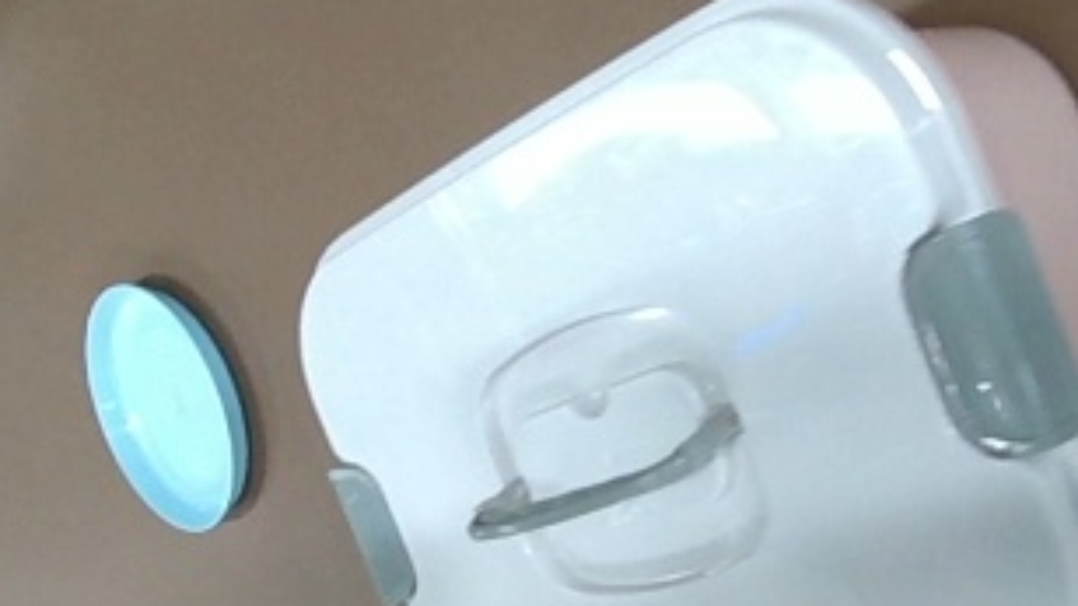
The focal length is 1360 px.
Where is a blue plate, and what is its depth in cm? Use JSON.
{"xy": [162, 387], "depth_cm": 98.1}
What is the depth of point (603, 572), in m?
0.504
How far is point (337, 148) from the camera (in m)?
0.772
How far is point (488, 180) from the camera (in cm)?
47.3
